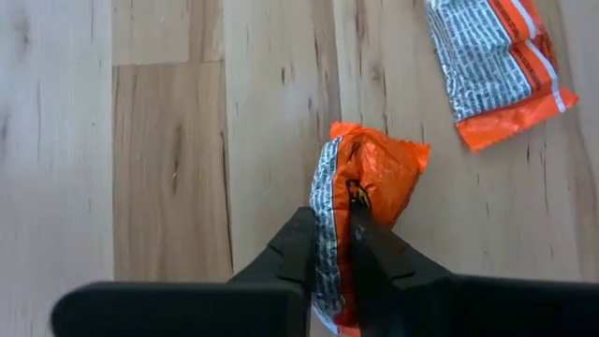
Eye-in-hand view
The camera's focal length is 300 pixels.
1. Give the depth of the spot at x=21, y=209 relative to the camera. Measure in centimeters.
About 10.1 centimeters.
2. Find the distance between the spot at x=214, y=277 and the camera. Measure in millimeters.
The depth is 103 millimeters.
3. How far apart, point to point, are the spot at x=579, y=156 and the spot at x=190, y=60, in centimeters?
About 14.3 centimeters.
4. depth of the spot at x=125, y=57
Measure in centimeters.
It's about 10.4 centimeters away.
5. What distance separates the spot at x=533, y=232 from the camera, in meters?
0.107 meters from the camera.
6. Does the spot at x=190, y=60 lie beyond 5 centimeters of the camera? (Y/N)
Y
